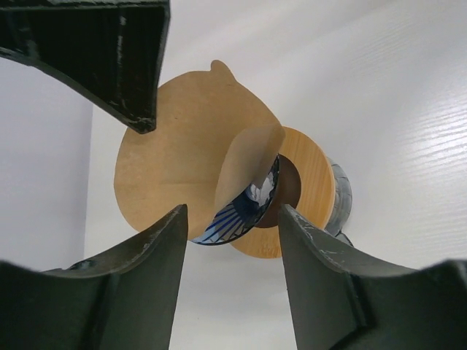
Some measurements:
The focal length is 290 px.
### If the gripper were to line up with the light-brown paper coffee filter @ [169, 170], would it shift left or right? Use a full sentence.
Horizontally, the light-brown paper coffee filter @ [169, 170] is offset from the gripper to the left.

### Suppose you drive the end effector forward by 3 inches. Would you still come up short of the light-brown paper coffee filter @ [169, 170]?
No

